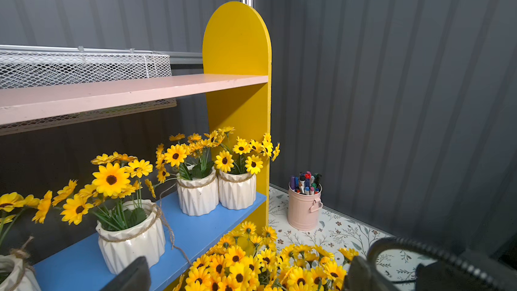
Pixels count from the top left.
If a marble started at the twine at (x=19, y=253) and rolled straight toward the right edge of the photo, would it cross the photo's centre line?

Yes.

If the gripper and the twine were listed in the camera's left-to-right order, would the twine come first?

Yes.

